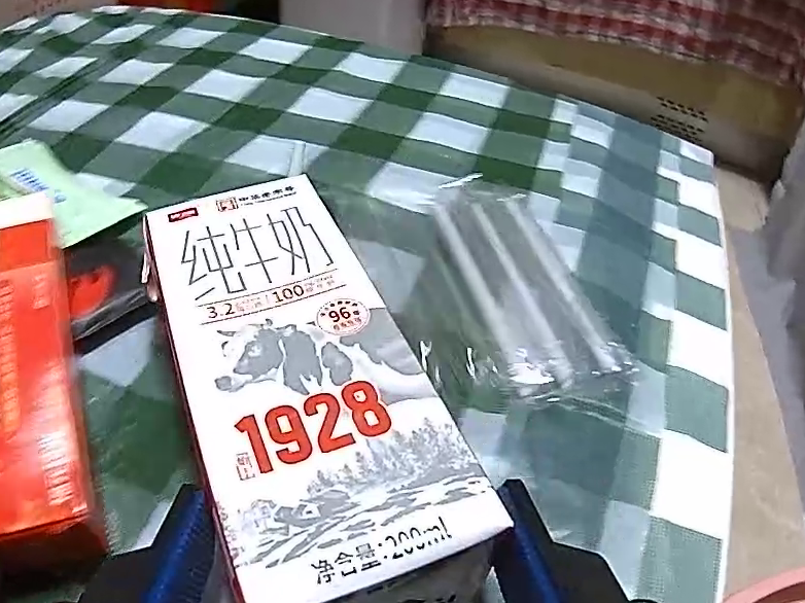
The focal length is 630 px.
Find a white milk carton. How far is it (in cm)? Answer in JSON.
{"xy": [359, 513], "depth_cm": 10.4}
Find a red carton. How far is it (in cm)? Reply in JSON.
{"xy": [16, 481], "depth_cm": 11.8}
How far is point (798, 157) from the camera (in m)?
0.728
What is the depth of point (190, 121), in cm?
27.7
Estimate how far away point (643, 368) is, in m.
0.183
